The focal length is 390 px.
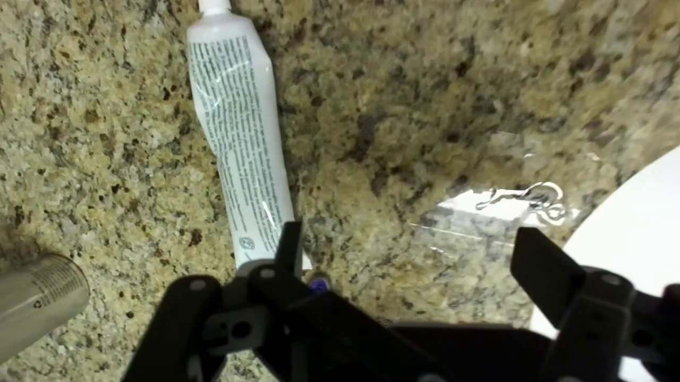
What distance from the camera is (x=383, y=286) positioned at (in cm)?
24.6

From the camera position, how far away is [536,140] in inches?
8.14

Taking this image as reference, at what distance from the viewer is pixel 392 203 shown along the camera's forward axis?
0.763 feet

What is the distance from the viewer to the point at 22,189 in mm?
294

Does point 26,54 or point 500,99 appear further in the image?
point 26,54

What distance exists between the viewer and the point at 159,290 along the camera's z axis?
0.947ft

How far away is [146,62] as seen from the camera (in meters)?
0.25

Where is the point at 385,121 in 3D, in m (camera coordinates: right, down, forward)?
(0.026, -0.041, 0.222)

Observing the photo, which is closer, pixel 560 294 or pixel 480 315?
pixel 560 294

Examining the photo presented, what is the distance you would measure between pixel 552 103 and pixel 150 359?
0.21 metres

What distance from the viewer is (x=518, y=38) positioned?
0.20 metres

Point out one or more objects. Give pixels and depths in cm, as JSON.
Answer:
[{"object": "white tube", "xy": [244, 138], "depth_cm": 21.9}]

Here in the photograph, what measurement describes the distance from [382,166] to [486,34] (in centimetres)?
8.8

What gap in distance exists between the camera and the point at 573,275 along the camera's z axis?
0.409ft

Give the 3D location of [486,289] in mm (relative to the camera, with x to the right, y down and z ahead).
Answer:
(87, 57, 231)

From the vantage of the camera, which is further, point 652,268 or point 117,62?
point 117,62

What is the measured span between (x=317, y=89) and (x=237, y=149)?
58 millimetres

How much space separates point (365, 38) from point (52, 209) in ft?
0.86
